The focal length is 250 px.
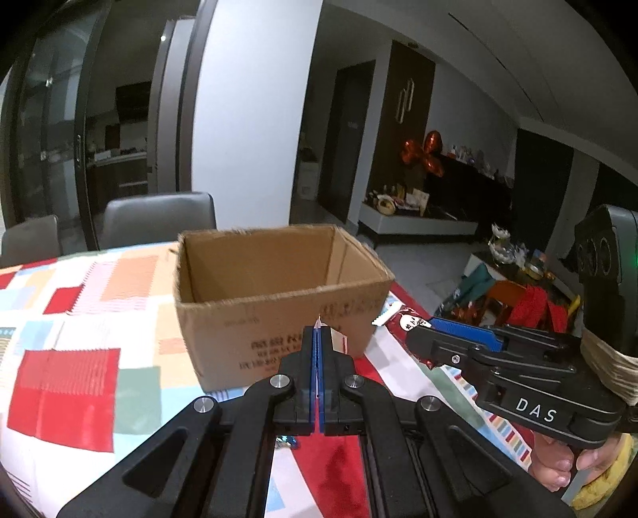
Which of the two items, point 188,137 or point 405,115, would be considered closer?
point 188,137

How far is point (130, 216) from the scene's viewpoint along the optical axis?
548mm

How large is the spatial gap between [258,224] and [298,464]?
1381 millimetres

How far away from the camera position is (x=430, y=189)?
8.745 feet

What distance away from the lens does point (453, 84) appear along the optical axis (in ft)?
6.706

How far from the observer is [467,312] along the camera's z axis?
0.533 metres

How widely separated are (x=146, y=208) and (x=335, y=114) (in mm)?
3149

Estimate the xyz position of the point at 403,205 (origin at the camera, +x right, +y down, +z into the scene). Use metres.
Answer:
(0.906, -0.679, 2.363)

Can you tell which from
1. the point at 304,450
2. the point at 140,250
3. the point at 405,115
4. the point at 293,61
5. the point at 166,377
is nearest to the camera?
the point at 304,450

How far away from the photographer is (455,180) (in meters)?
2.713

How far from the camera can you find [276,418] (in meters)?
0.067

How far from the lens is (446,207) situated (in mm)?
2881

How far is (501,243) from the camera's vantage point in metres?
1.708

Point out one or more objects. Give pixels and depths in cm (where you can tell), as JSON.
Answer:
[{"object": "packet", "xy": [403, 320], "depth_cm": 15.8}, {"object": "tablecloth", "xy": [64, 382]}, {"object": "open cardboard box", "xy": [279, 303], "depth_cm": 21.6}]

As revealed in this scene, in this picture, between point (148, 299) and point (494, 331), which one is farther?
point (148, 299)

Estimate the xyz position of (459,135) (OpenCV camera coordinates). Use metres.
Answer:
(1.919, -1.817, 2.499)

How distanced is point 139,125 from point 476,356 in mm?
3911

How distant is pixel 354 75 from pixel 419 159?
1398 millimetres
